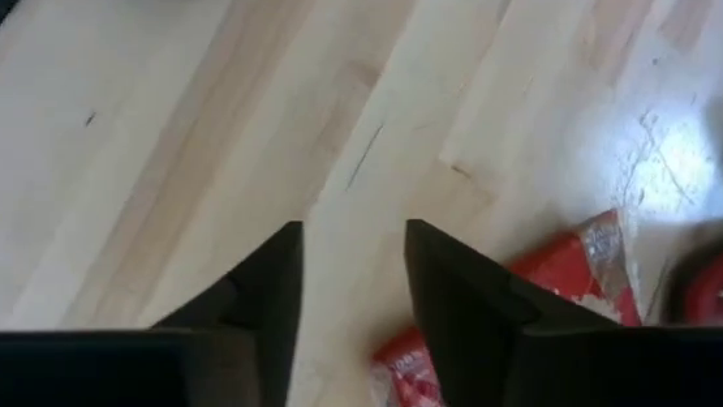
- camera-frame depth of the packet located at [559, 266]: 0.216 m.
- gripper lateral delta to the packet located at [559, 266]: 0.110 m right.
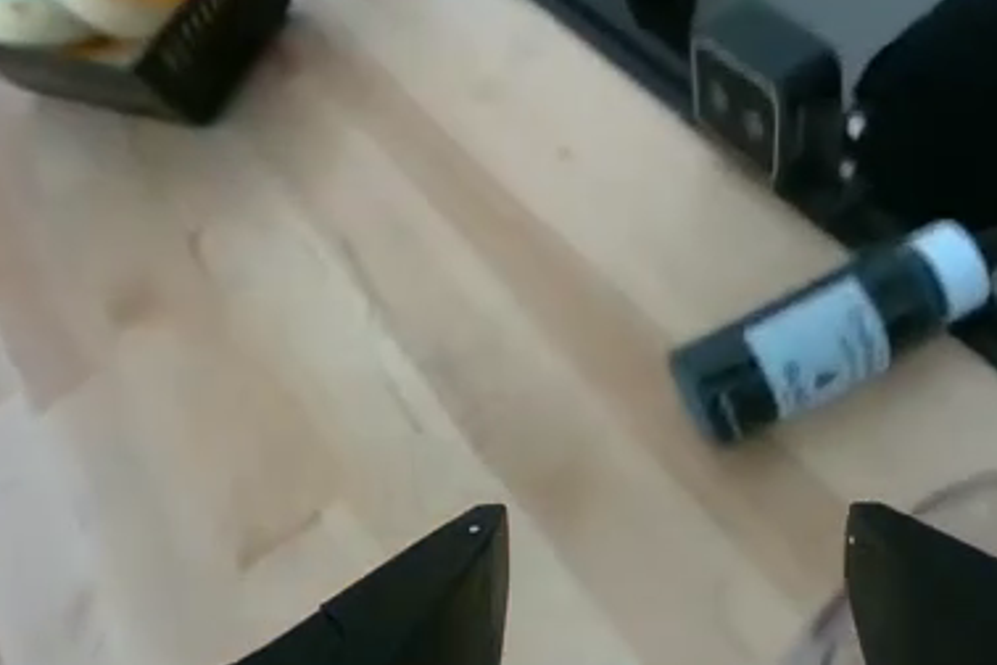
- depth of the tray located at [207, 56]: 0.379 m.
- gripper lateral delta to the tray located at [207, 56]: 0.188 m left.
